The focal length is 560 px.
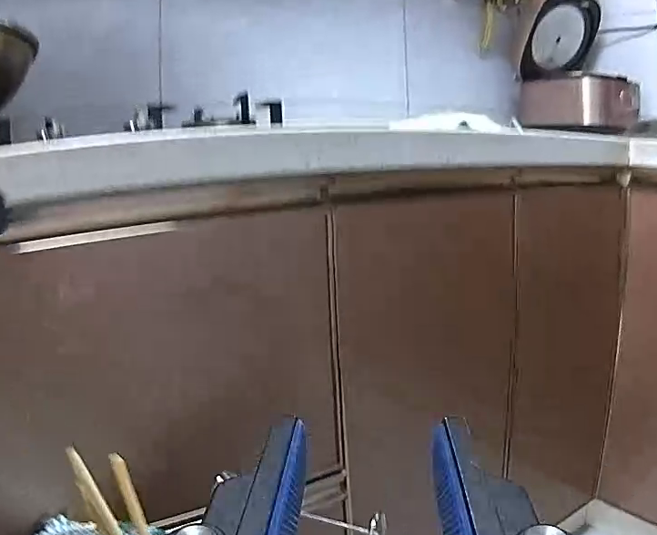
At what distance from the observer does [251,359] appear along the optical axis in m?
0.55

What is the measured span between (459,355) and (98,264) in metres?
0.46

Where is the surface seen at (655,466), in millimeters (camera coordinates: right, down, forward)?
(601, 365, 864)

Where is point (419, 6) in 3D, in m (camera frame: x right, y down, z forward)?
(0.214, -0.647, 1.274)

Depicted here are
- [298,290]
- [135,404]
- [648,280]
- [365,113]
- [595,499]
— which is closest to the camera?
[135,404]

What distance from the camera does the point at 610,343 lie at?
2.999 feet

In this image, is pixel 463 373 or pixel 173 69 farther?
pixel 173 69

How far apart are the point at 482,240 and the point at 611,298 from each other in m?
0.37

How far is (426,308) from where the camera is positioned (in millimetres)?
660

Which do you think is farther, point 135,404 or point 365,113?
point 365,113

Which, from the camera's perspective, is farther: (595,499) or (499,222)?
(595,499)

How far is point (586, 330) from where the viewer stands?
86.2 centimetres

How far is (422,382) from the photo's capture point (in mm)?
677

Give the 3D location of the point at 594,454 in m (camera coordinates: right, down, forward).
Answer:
(0.514, 0.362, 0.962)

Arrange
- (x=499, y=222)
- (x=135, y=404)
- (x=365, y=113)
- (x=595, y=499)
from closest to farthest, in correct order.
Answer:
(x=135, y=404), (x=499, y=222), (x=595, y=499), (x=365, y=113)

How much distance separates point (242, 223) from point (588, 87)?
1.05 meters

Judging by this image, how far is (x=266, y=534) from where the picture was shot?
8.3 cm

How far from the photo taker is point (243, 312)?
53.7 cm

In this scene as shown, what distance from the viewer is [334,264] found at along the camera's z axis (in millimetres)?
584

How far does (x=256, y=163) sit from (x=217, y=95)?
2.038 ft

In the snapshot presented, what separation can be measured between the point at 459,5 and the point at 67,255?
4.124 ft

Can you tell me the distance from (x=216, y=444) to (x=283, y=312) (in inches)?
5.95

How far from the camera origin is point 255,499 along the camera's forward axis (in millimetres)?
93
